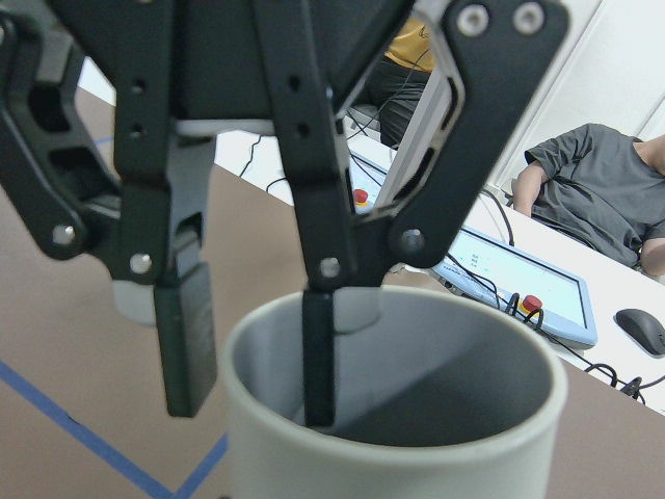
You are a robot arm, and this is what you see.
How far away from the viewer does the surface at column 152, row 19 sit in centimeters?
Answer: 9.4 centimetres.
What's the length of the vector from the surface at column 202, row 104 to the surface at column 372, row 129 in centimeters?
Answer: 155.6 centimetres.
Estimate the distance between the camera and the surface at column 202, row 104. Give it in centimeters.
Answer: 10.1 centimetres.
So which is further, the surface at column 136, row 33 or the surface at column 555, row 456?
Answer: The surface at column 555, row 456.
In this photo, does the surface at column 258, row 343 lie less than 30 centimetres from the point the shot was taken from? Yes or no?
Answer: Yes.
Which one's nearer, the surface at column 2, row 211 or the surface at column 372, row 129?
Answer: The surface at column 2, row 211.
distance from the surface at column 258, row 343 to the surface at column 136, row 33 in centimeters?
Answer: 8.6 centimetres.
